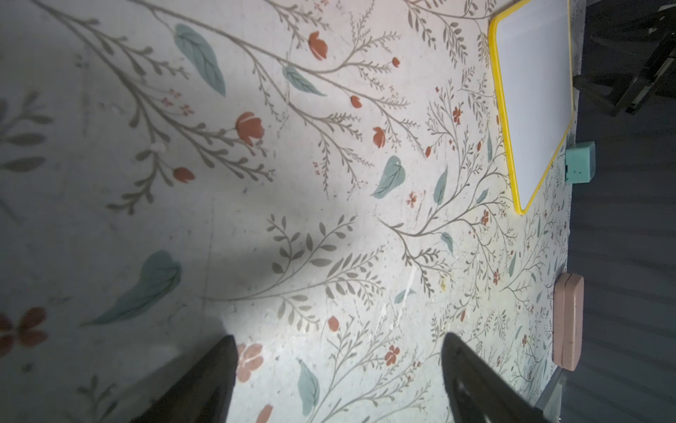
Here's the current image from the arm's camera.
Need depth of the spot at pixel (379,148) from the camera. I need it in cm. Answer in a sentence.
I'd estimate 14.4 cm.
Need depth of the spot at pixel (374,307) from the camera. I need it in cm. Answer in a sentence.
I'd estimate 15.0 cm.
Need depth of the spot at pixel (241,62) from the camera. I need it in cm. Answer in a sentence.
I'd estimate 9.4 cm.
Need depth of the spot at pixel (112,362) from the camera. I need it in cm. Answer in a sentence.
I'd estimate 7.7 cm.
